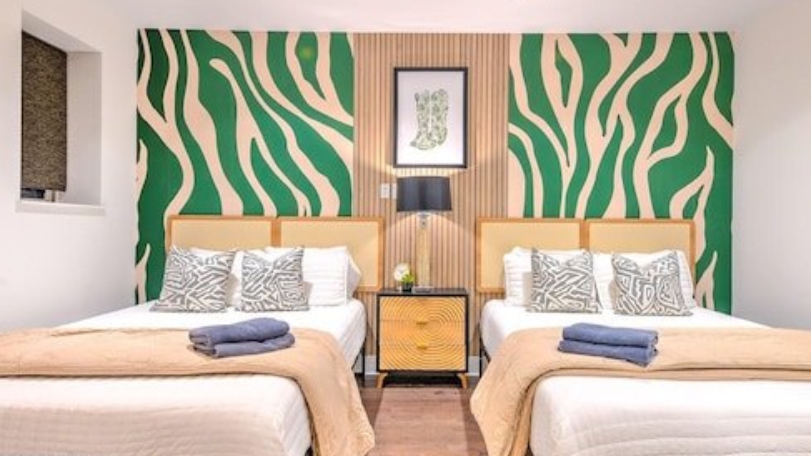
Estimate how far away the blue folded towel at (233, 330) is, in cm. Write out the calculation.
Edge pixels: (188, 335), (289, 327)
Real size ≈ 38.4 cm
Size in pixels = sqrt((289 - 188)^2 + (335 - 327)^2) = 101 px
Focal length ≈ 530 px
Depth = focal length * real size / size in pixels = 530 * 38.4 / 101 = 201.5 cm
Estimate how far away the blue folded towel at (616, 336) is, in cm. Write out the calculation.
Edge pixels: (562, 330), (658, 340)
Real size ≈ 36.6 cm
Size in pixels = sqrt((658 - 562)^2 + (340 - 330)^2) = 97 px
Depth = focal length * real size / size in pixels = 530 * 36.6 / 97 = 200.0 cm
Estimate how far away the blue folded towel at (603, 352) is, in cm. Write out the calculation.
Edge pixels: (557, 348), (654, 357)
Real size ≈ 36.0 cm
Size in pixels = sqrt((654 - 557)^2 + (357 - 348)^2) = 97 px
Depth = focal length * real size / size in pixels = 530 * 36.0 / 97 = 196.7 cm
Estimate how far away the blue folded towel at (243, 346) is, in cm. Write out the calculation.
Edge pixels: (199, 352), (295, 341)
Real size ≈ 35.7 cm
Size in pixels = sqrt((295 - 199)^2 + (352 - 341)^2) = 97 px
Depth = focal length * real size / size in pixels = 530 * 35.7 / 97 = 195.1 cm
